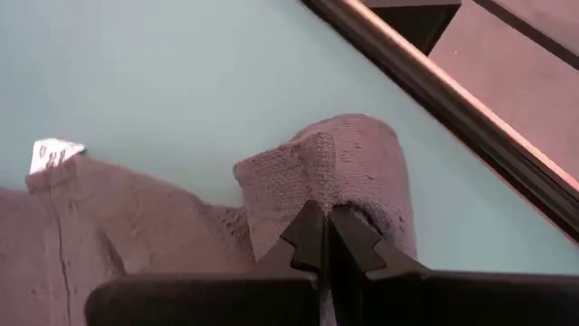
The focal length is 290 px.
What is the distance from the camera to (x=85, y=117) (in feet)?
0.960

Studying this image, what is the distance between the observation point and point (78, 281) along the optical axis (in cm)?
22.9

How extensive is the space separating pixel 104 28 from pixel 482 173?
44.0 cm

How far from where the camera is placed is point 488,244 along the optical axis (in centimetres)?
24.0

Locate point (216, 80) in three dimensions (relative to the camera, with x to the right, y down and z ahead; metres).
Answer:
(-0.079, -0.092, 0.319)

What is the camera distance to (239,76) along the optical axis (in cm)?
32.2

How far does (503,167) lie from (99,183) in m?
0.363

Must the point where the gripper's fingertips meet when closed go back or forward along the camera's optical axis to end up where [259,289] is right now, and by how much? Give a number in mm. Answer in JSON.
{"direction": "back", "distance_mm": 75}

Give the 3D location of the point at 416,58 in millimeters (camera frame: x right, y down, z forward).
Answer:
(130, -108, 298)

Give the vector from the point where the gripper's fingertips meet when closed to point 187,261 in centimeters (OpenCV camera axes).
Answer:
(-9.1, 5.8, 12.3)

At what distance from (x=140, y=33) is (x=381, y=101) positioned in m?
0.288

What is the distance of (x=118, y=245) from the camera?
23.8 cm

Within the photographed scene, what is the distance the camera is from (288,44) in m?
0.338

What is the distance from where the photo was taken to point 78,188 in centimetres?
25.7

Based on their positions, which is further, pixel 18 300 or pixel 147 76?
pixel 147 76

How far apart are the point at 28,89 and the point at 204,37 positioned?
191 millimetres

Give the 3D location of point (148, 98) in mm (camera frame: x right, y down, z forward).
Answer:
(-147, -69, 306)

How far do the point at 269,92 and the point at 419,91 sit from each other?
0.155 meters

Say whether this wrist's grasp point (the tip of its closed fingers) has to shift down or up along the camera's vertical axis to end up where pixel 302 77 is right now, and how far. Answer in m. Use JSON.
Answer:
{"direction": "up", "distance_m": 0.113}

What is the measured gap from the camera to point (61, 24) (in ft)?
1.130

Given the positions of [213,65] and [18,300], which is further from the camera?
[213,65]

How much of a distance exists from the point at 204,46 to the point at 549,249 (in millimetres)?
387

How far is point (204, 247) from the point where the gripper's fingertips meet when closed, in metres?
0.158

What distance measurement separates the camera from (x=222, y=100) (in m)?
0.308
